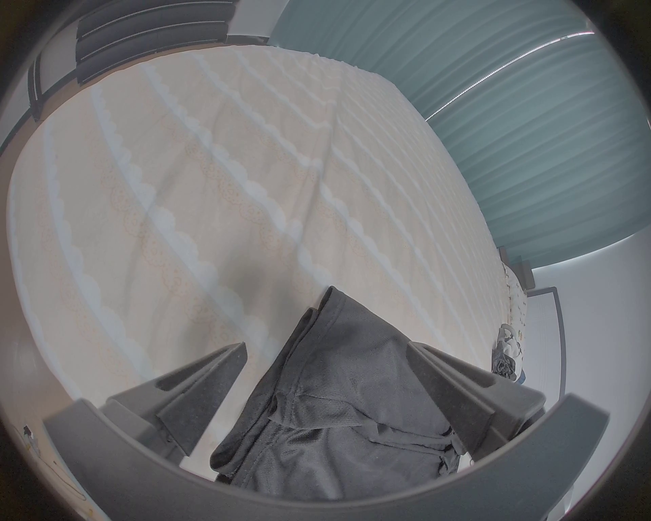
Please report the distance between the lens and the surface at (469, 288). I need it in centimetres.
39.0 cm
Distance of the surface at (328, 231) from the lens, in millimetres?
180 mm
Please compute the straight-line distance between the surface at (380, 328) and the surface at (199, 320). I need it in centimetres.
16.7 cm
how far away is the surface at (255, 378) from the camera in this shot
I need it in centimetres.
10.9 cm
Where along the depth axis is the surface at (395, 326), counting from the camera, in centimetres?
20.0 cm
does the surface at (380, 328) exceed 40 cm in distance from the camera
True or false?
False
